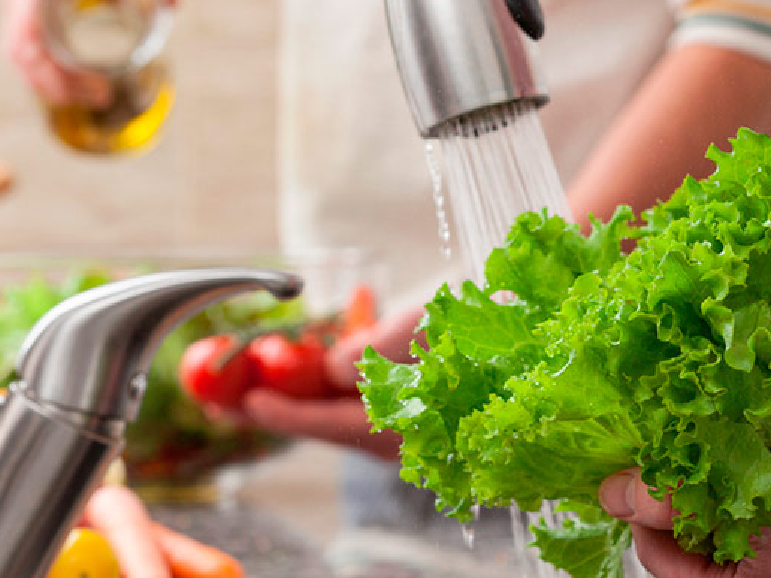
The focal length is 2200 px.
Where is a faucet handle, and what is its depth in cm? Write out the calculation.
Location: (124, 335)
Opposite edges: (20, 387), (293, 275)
Span in pixels = sqrt((293 - 20)^2 + (387 - 275)^2) = 295 px
Actual span ≈ 11.0 cm
Depth = focal length * actual span / span in pixels = 2200 * 11.0 / 295 = 82.0 cm
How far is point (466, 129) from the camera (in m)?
0.716
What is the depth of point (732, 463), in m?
0.634
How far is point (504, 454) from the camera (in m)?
0.655
